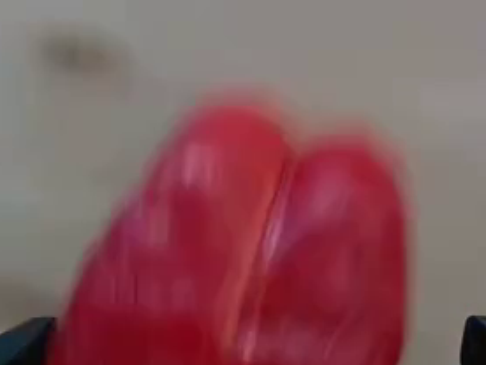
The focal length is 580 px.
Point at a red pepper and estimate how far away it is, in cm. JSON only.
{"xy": [229, 341], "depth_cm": 9.1}
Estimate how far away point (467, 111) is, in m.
0.14
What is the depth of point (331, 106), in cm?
14.2
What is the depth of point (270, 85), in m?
0.14
